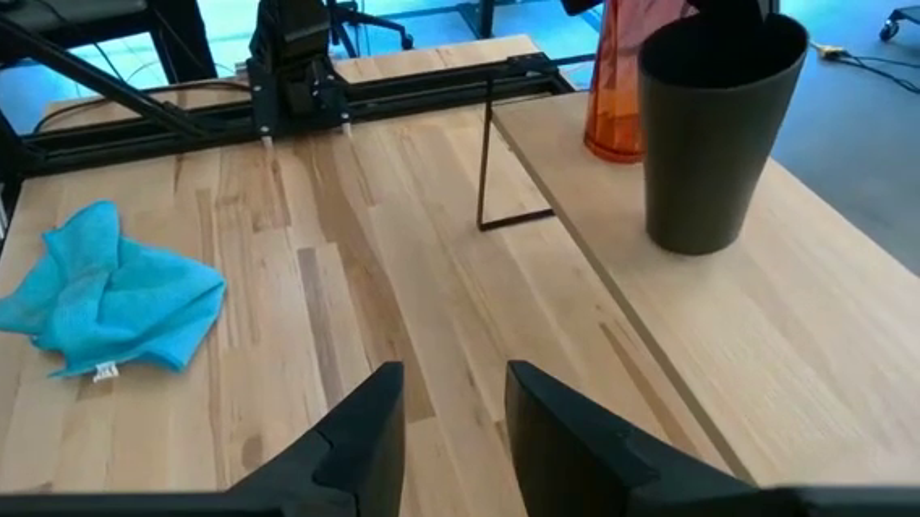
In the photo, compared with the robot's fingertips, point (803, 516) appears lower.
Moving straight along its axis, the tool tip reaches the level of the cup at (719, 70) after 231 millimetres.
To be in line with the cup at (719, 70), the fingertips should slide 165 millimetres right.
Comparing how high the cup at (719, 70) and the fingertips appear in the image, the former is higher.
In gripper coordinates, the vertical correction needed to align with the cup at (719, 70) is 70 millimetres up.
